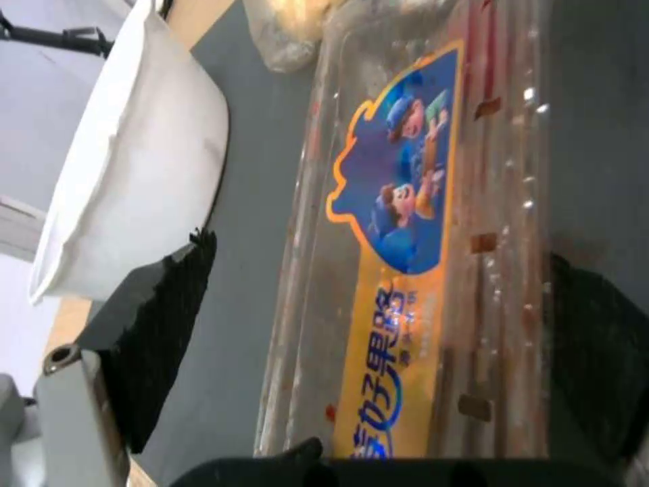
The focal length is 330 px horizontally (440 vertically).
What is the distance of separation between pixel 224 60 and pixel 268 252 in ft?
0.748

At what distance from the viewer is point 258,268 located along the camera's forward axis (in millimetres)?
226

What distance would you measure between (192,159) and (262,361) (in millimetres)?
145

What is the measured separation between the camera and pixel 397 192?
0.120m

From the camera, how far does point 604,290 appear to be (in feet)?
0.275

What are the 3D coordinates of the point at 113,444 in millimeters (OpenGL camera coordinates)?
(-41, -29, -63)

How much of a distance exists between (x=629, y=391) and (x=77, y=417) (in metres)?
0.112

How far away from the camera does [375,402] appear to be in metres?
0.104

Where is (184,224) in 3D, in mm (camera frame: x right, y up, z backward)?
(-116, 11, -271)

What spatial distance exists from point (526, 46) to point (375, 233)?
7.3 cm

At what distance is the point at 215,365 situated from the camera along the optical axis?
23.1 centimetres

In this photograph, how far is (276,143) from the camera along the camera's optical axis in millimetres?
251

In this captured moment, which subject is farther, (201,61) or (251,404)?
(201,61)

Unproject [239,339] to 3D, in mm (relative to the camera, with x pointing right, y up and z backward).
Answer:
(-57, -48, -221)

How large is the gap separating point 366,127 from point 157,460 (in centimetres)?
24.7

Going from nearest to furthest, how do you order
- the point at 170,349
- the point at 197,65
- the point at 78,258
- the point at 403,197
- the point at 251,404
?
the point at 170,349 < the point at 403,197 < the point at 251,404 < the point at 78,258 < the point at 197,65

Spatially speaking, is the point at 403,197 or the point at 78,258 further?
the point at 78,258

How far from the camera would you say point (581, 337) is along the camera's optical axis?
0.083 m

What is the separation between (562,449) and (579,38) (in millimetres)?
113

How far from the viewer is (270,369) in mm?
194

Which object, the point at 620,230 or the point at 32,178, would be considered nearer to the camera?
the point at 620,230

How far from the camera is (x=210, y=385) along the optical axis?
0.230m

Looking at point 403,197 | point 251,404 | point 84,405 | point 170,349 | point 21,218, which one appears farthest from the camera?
point 21,218
